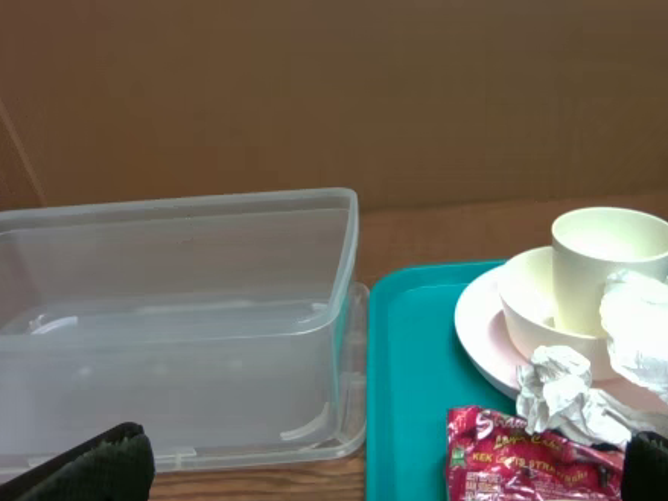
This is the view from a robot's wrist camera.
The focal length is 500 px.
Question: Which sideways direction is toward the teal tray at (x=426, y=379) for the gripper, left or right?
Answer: right

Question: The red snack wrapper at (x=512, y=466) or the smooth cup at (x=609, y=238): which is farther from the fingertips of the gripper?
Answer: the smooth cup

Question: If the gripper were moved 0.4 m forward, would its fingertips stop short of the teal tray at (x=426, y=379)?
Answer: no

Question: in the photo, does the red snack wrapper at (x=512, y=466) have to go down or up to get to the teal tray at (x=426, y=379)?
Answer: up

